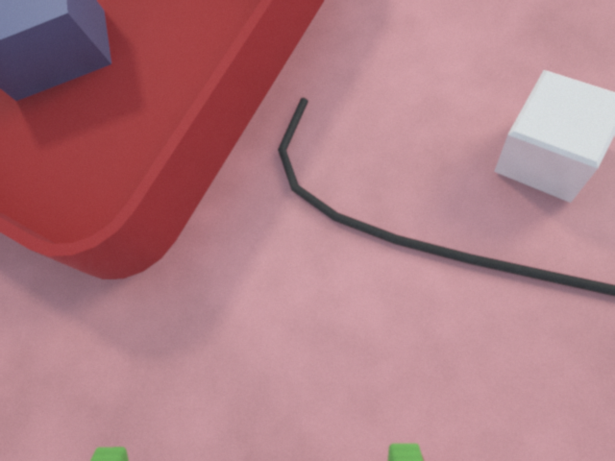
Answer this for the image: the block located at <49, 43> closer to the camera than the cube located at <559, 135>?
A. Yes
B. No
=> B.
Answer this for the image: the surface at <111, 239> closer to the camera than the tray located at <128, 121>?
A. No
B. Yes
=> B.
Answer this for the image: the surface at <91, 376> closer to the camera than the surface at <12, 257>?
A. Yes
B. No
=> A.
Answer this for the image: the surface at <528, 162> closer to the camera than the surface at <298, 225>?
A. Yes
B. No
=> A.
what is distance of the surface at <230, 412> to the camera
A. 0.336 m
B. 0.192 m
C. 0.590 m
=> B.
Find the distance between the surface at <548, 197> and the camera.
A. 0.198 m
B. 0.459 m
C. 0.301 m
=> A.
